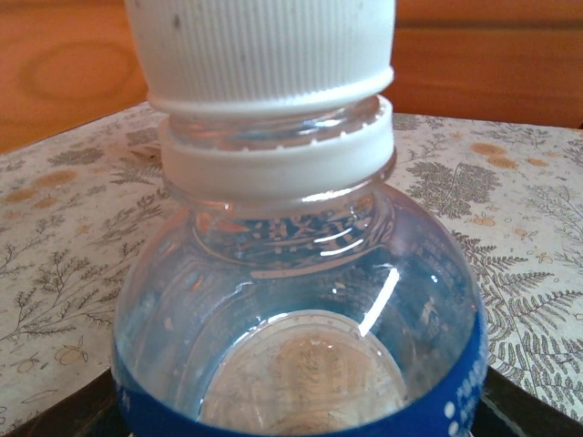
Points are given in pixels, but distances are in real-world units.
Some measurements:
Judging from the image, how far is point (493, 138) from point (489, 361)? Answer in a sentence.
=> Measured in 3D, the distance from point (493, 138) to point (489, 361) is 36.4 centimeters.
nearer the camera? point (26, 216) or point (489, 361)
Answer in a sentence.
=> Between point (26, 216) and point (489, 361), the one closer to the camera is point (489, 361).
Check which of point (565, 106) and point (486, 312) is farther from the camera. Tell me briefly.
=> For point (565, 106) versus point (486, 312), the deeper object is point (565, 106).
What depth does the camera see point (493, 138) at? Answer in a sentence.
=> The estimated depth of point (493, 138) from the camera is 45.4 centimeters.
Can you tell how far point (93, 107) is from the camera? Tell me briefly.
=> In camera coordinates, point (93, 107) has a depth of 59.5 centimeters.
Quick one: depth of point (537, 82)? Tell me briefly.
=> Point (537, 82) has a depth from the camera of 51.6 centimeters.
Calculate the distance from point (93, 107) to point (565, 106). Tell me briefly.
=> As the crow flies, point (93, 107) to point (565, 106) is 74.4 centimeters.
